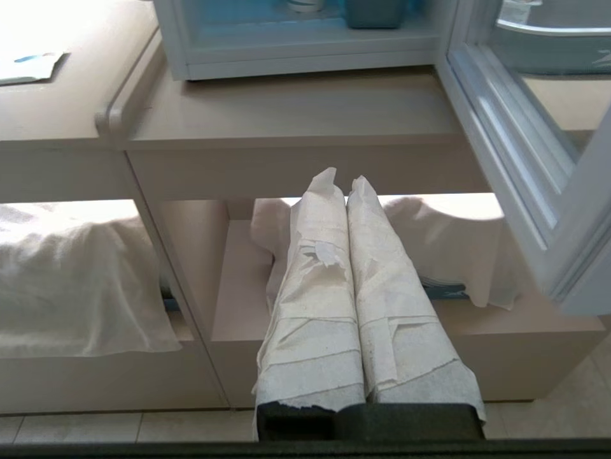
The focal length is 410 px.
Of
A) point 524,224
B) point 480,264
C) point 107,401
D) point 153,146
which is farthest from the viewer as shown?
point 107,401

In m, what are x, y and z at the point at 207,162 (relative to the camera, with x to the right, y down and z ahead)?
(-0.119, -0.080, 0.498)

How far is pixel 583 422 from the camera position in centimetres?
108.9

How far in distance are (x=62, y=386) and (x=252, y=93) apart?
873 millimetres

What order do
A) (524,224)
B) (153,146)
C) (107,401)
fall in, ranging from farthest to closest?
1. (107,401)
2. (153,146)
3. (524,224)

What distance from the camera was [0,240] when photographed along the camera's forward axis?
795 millimetres

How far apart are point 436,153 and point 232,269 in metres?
0.59

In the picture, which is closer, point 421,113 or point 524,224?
point 524,224

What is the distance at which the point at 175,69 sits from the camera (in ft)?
1.72

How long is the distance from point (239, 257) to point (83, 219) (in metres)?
0.34

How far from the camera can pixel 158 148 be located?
0.48 meters

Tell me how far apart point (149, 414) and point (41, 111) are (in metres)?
0.89

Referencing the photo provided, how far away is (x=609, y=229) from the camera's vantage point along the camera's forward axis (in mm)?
226

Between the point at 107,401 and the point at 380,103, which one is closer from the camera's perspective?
the point at 380,103

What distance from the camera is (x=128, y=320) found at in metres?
0.82

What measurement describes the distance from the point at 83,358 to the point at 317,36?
79.0 centimetres

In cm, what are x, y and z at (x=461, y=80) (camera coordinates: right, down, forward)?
(16.8, -16.2, 44.5)

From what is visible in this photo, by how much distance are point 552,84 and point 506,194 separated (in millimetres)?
313

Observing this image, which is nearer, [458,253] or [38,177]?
[38,177]

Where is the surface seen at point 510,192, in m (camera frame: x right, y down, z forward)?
(0.162, -0.030, 0.327)

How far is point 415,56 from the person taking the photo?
0.54 metres

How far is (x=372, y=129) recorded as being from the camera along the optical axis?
478 millimetres

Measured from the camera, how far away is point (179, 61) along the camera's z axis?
1.698 feet
